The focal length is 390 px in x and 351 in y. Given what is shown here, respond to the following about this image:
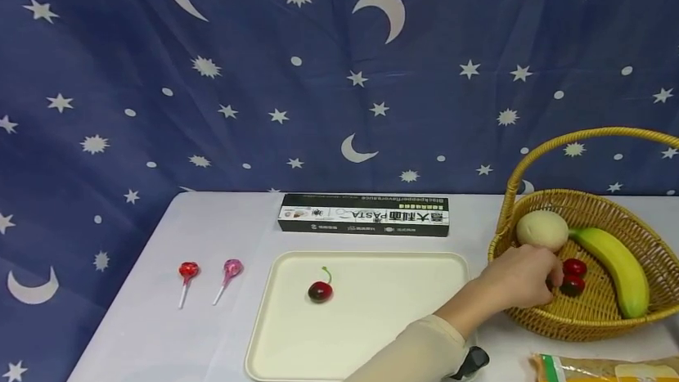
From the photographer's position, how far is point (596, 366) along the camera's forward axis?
42.7 cm

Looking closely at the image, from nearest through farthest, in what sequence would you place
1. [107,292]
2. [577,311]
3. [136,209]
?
[577,311] < [107,292] < [136,209]

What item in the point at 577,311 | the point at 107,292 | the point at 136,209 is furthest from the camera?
the point at 136,209

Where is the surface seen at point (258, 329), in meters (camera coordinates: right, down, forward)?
(-0.111, 0.214, 0.546)

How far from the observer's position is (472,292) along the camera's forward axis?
400 mm

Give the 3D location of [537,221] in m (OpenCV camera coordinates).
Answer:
(0.295, 0.050, 0.547)

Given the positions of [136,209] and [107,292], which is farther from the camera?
[136,209]

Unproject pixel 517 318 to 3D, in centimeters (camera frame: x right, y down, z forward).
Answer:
(24.1, 19.3, 49.0)

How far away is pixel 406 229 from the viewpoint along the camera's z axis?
0.629 m

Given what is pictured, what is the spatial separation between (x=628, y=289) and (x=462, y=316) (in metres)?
0.285

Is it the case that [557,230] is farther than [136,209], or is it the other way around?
[136,209]

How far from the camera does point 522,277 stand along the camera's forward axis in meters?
0.400

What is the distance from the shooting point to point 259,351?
522 mm

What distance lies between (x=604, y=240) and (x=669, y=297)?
0.117 metres

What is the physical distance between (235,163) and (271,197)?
0.314ft

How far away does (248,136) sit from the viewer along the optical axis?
2.126 feet

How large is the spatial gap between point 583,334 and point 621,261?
0.140 m

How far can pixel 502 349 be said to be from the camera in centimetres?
48.3

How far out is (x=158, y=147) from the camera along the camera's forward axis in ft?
2.305

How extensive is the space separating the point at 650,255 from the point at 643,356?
0.157 metres

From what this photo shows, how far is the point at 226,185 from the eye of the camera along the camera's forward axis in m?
0.755

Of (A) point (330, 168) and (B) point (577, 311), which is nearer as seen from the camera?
(B) point (577, 311)

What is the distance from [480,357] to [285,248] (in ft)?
1.171
